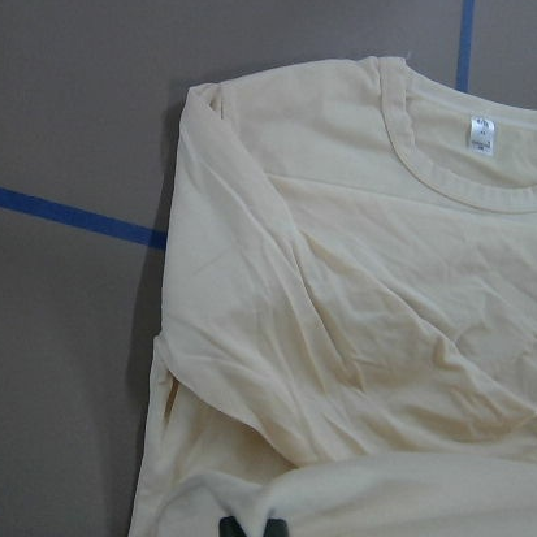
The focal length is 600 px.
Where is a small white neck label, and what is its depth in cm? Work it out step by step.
Pixel: (480, 126)
Edge pixels: (481, 152), (483, 117)
Size in pixels = √((483 - 481)² + (152 - 117)²) = 35 px
Physical size ≈ 2.6 cm
Depth = focal length · physical size / size in pixels = 600 · 2.6 / 35 = 44.6 cm
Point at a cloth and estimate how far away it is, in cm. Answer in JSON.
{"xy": [388, 286], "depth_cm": 37.8}
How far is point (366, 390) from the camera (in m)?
0.360
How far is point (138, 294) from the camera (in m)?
0.331
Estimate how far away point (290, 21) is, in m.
0.396
